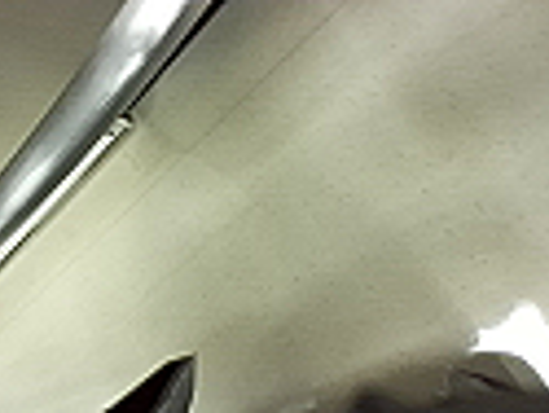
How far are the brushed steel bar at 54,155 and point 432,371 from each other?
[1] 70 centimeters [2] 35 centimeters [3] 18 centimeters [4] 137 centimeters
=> 1
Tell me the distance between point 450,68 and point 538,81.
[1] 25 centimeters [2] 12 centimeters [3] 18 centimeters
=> 2
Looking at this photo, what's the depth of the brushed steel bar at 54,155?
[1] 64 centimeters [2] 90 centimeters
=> 1
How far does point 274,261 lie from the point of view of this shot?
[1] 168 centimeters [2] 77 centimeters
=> 2
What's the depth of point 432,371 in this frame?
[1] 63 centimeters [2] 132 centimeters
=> 1
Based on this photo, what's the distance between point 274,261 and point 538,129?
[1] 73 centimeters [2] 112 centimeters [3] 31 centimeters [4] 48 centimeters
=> 4
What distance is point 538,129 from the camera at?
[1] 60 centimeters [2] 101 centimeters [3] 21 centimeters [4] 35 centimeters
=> 1
